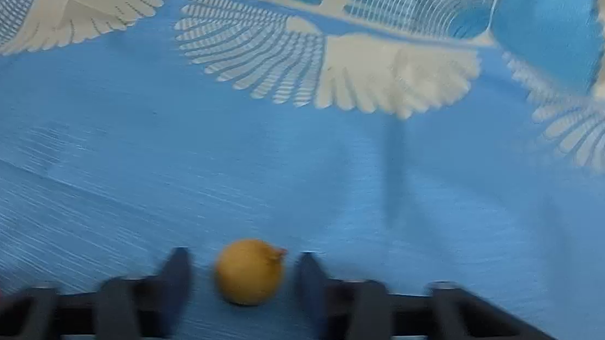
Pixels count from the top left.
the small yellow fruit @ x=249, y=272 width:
26 millimetres.
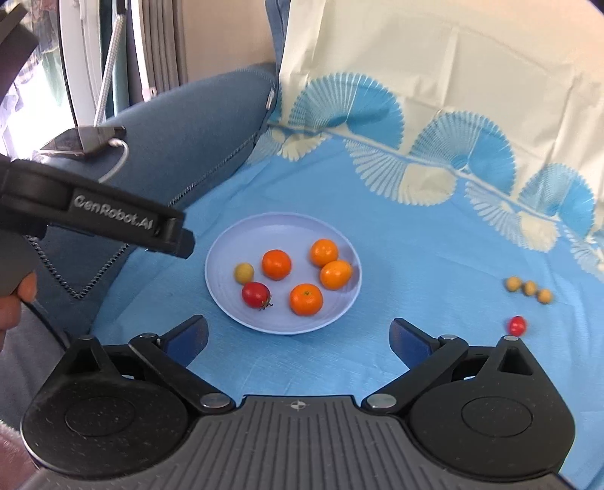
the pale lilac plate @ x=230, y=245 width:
191 millimetres.
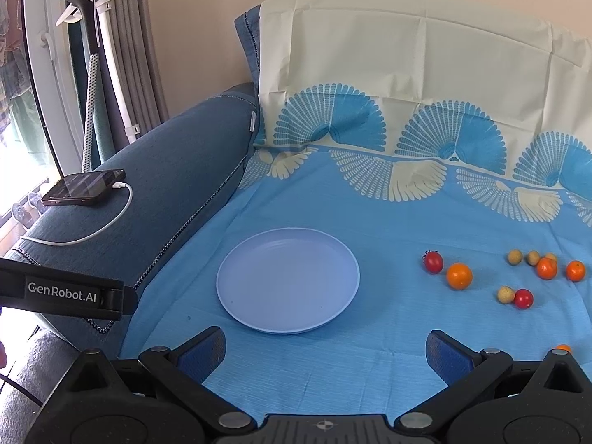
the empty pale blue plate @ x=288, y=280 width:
192 millimetres.
